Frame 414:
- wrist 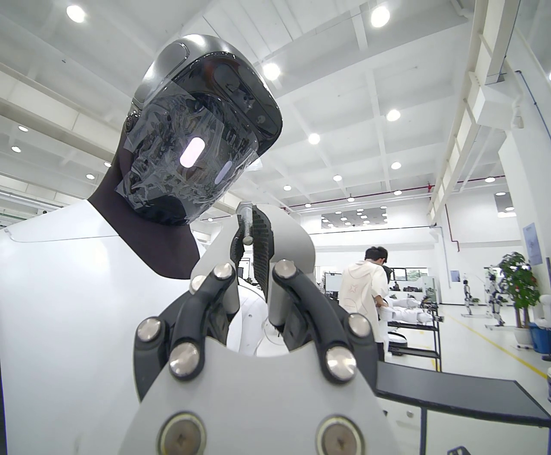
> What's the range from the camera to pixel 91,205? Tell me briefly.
Maybe 24 cm.
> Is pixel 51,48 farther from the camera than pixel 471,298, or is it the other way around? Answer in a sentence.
Pixel 471,298, it's more distant.
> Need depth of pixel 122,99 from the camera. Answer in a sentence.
It's 348 cm away.
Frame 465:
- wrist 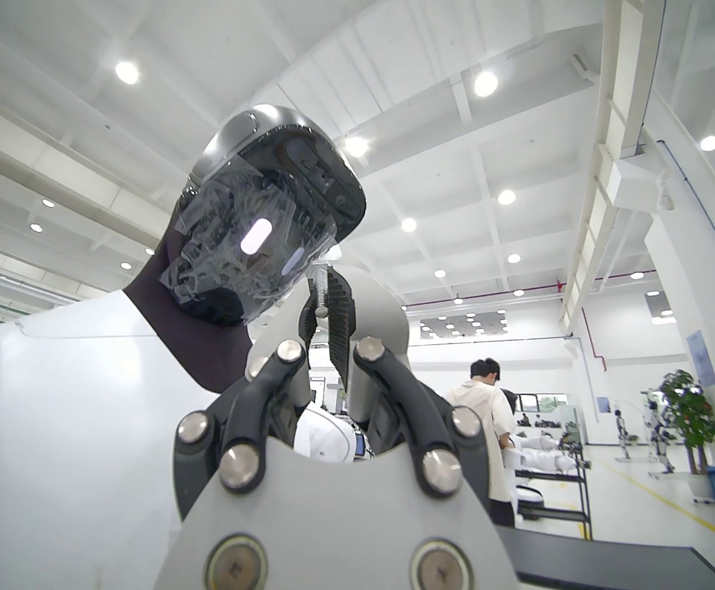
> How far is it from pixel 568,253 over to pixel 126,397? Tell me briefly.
~606 cm
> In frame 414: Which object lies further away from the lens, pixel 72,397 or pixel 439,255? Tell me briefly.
Pixel 439,255, by depth.
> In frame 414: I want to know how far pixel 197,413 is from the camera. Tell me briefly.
About 5 cm from the camera.
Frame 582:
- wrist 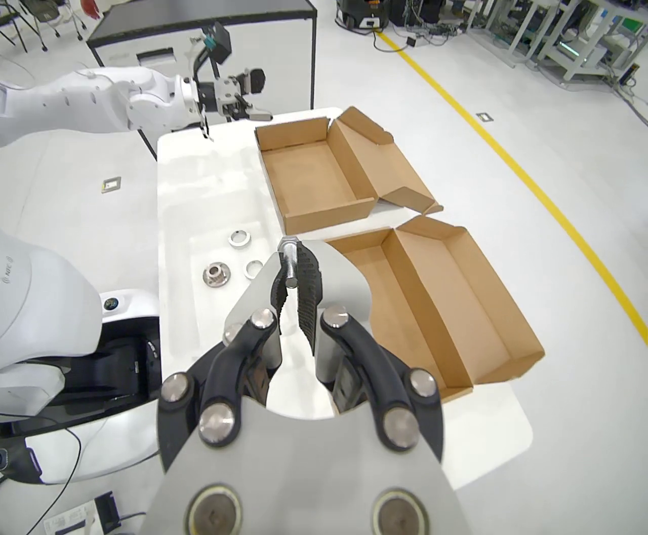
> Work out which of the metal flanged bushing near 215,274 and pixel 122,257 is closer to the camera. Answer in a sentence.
It's the metal flanged bushing near 215,274.
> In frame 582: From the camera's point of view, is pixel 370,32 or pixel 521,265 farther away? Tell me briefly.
Probably pixel 370,32.
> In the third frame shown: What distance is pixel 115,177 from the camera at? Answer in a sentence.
That's 158 cm.
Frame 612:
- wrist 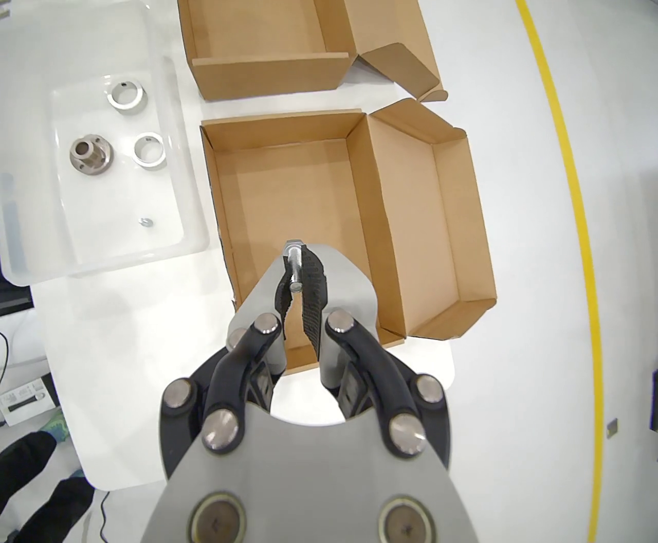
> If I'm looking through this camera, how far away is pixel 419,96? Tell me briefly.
45 cm, roughly.
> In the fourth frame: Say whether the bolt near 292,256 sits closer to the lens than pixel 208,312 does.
yes
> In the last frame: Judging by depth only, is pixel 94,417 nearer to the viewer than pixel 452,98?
yes
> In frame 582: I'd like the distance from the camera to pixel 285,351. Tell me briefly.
Approximately 45 cm.
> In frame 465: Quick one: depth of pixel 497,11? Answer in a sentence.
I'd say 201 cm.
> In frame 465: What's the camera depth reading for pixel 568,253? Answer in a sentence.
The camera is 451 cm from pixel 568,253.
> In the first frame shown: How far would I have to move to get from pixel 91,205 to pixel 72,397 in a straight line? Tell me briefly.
19 cm or so.
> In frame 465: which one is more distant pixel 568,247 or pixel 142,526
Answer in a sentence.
That would be pixel 568,247.
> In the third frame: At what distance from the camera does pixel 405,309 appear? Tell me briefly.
49 cm from the camera.
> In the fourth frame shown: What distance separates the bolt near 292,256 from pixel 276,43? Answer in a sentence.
I'd say 42 cm.
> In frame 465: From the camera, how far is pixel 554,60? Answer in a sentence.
Pixel 554,60 sits about 247 cm away.
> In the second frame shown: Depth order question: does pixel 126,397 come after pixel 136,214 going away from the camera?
no
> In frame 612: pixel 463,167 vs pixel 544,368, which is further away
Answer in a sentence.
The more distant is pixel 544,368.
